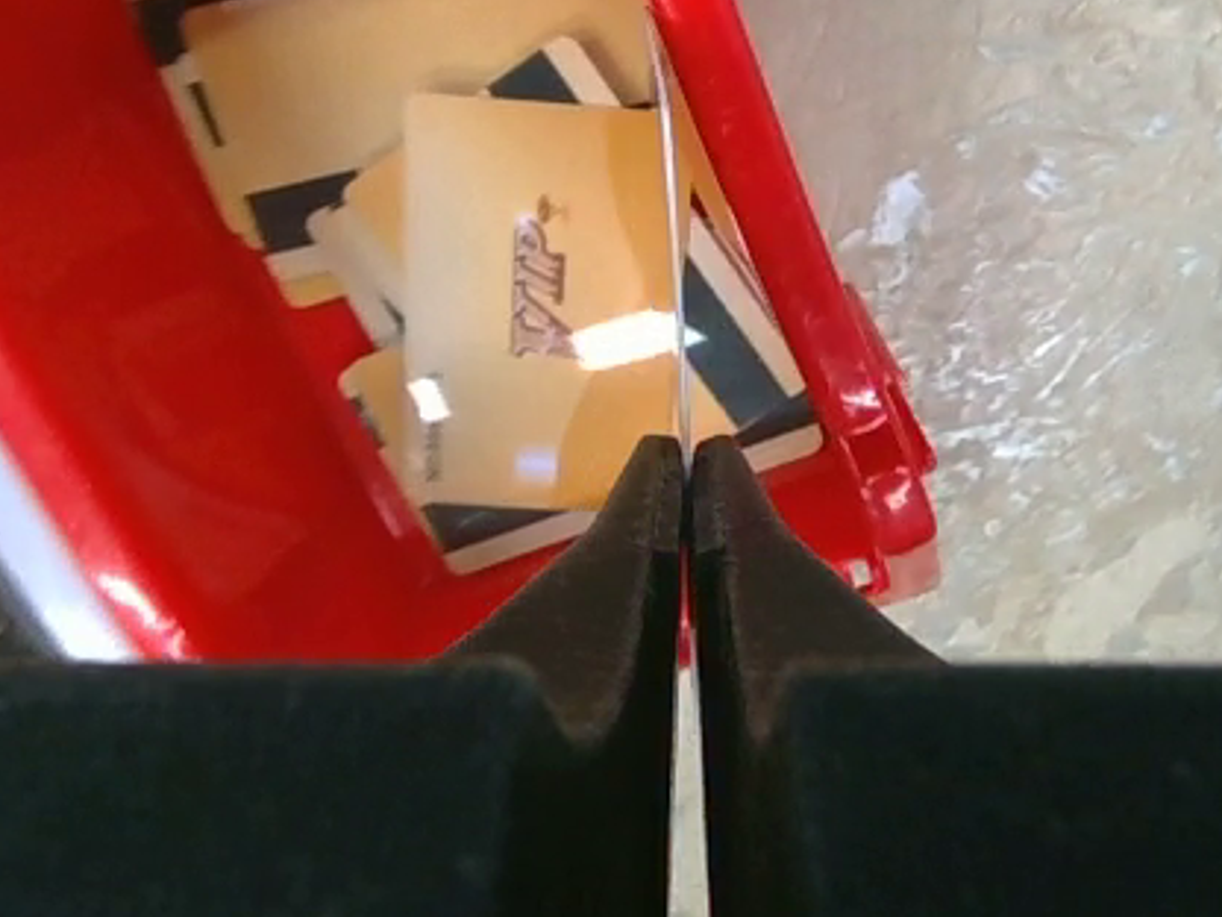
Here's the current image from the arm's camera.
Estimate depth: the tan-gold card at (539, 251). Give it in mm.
221 millimetres.
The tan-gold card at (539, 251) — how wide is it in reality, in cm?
5.1 centimetres.
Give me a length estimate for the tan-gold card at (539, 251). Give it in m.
0.083 metres.
